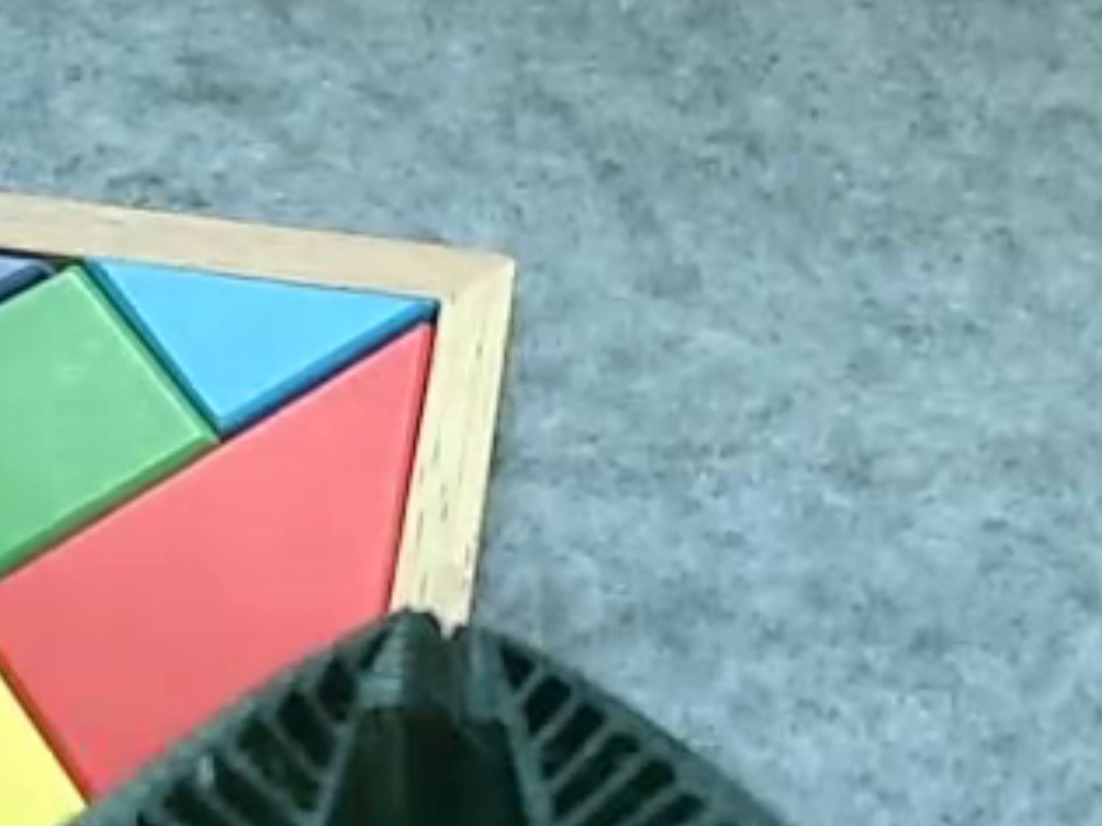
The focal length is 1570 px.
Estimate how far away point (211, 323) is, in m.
0.206
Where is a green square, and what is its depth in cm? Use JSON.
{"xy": [15, 428], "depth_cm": 19.4}
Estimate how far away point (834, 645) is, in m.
0.196
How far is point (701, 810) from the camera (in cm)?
9.7
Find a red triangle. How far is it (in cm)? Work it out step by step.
Position in the image: (257, 554)
Edges: (26, 702), (412, 461)
Span in pixels = √((412 − 26)² + (702 − 461)²) = 455 px
Real span ≈ 5.3 cm
Distance = focal length × real span / span in pixels = 1570 × 5.3 / 455 = 18.3 cm
